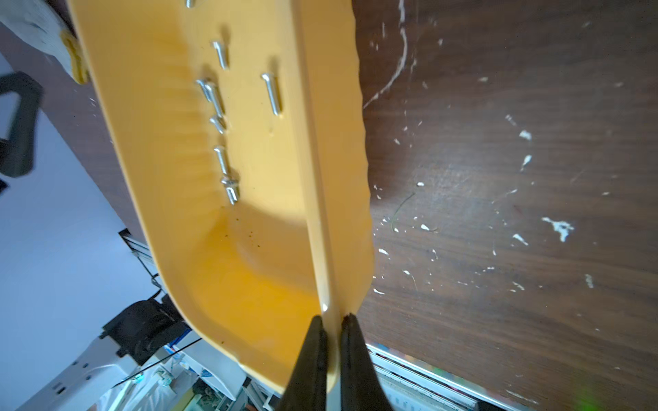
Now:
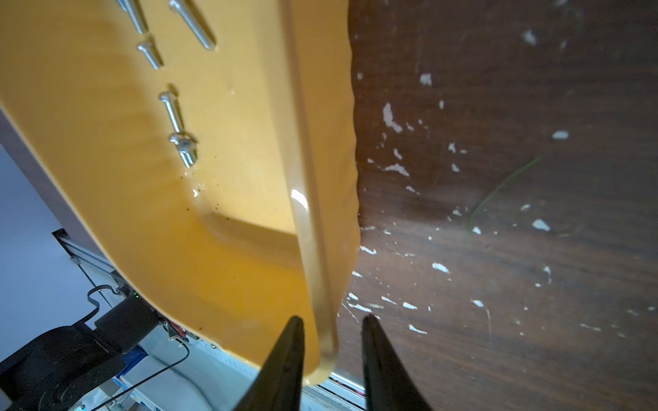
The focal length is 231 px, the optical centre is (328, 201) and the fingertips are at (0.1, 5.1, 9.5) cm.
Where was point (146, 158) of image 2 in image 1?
[198, 190]
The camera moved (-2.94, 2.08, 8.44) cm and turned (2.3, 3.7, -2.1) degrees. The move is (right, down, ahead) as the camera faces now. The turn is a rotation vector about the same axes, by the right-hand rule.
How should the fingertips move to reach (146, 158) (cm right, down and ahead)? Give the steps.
Match in image 1: (198, 190)
Lens distortion: small
With the camera's turn undone = (198, 190) rotated by (-2.3, -3.7, 2.1) degrees = (178, 194)
Shift in y = 194 - 158 = 36 px
Pixels from centre = 194 - 201 = -7 px
Depth = (focal length * move down - pixels from centre * move ahead) / shift = (231 * 2.08 - (-7) * 8.44) / 36 = (480.48 - (-59.08)) / 36 = 539.56 / 36 = 15.0 cm
Right of the camera: about -11.9 cm
Down from the camera: about -2.6 cm
Offset = (right, down, depth) - fingertips = (-11.9, -2.6, 15.0) - (0.1, 5.1, 9.5) = (-12.0, -7.7, 5.5) cm
Between the fingers? no
